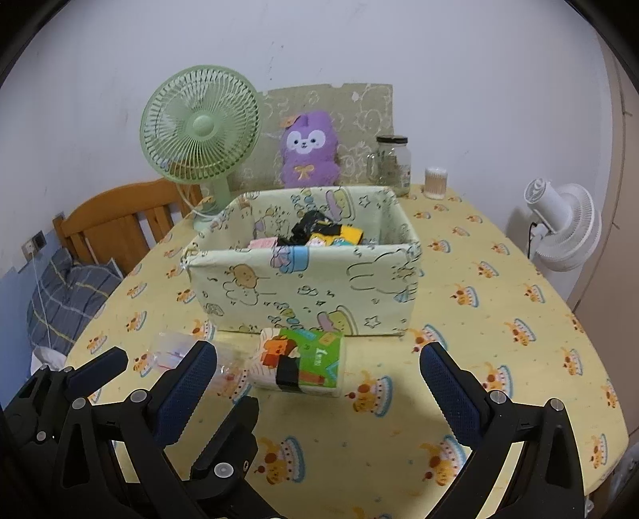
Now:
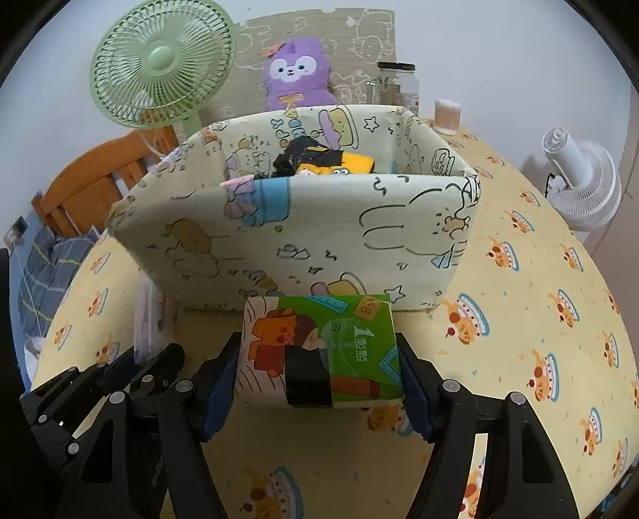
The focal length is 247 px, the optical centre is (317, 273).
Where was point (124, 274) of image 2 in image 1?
[161, 301]
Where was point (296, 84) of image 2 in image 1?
[308, 156]
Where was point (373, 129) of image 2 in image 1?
[365, 205]
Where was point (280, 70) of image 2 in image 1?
[296, 142]
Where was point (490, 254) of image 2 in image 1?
[454, 296]
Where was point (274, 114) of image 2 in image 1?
[293, 191]
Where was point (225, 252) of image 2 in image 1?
[265, 287]
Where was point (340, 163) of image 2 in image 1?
[339, 233]
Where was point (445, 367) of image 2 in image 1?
[410, 372]
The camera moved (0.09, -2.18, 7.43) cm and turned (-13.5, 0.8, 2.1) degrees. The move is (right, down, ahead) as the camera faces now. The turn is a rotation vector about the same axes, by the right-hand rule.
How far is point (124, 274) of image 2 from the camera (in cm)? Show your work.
Same point in image 1: (161, 301)
Lens distortion: too large to triangulate
Depth by eye ≈ 21.6 cm
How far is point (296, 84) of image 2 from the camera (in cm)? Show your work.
Same point in image 1: (308, 156)
Lens distortion: too large to triangulate
Depth by eye ≈ 34.9 cm
